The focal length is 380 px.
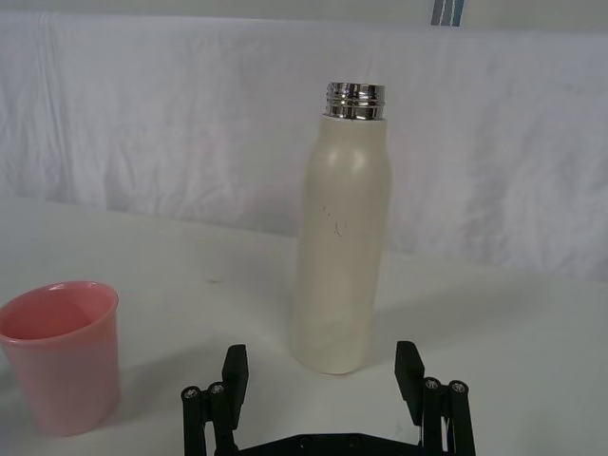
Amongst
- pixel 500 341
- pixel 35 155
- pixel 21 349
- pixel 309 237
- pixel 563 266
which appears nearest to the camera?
pixel 21 349

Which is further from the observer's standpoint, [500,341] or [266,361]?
[500,341]

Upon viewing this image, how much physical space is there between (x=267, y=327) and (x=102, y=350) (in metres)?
0.162

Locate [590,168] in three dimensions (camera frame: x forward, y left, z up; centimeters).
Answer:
(52.4, -40.2, 9.3)

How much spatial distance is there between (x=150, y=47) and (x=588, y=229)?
2.394ft

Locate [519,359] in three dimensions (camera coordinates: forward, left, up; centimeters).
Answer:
(34.6, -19.8, -11.7)

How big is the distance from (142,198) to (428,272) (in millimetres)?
516

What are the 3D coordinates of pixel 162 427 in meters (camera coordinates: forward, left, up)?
(0.256, 0.099, -0.133)

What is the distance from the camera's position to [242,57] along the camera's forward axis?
56.2 centimetres

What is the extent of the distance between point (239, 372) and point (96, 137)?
65.3 cm

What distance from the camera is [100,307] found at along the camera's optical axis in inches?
10.37

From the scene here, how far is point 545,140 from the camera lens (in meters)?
0.522

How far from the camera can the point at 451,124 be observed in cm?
53.5

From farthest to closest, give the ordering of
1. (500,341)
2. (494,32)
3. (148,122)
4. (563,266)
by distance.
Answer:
(148,122)
(563,266)
(494,32)
(500,341)

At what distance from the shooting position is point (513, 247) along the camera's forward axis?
58.6cm

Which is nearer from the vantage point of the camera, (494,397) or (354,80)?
(494,397)

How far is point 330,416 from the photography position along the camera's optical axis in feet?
0.899

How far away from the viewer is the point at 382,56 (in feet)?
1.706

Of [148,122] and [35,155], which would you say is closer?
[148,122]

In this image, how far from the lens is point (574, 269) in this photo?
57.9 cm

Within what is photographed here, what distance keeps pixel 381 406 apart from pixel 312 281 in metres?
0.109

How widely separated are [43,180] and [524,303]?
835mm

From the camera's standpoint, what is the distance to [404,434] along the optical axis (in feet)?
0.862
